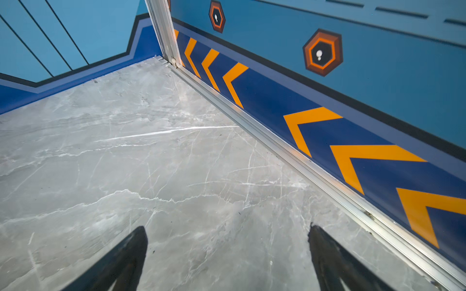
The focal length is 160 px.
fingertip centering move for the chevron-striped skirting seen at column 353, row 130 (inches; use signs: + is right and up): [+6.2, +0.3]
the chevron-striped skirting seen at column 353, row 130 depth estimate (inches): 8.0
